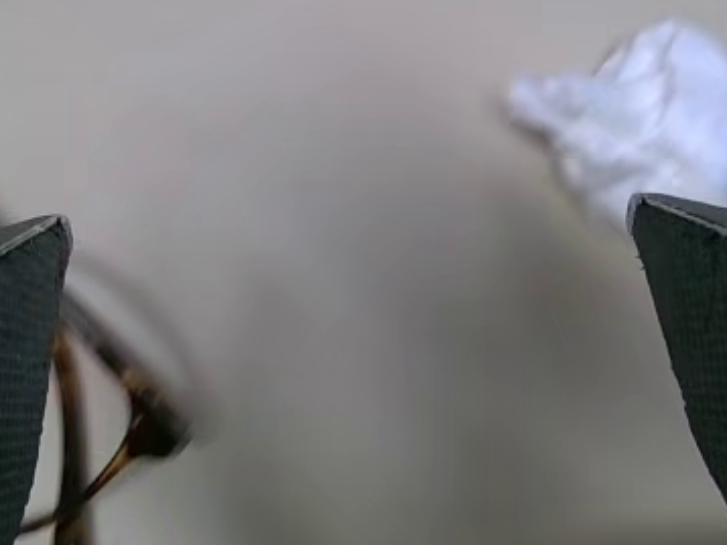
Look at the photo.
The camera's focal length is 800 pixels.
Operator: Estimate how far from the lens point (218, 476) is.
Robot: 155 mm
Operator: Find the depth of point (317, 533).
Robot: 152 mm
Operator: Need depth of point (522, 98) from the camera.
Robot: 210 mm
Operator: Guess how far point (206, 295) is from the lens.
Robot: 175 mm
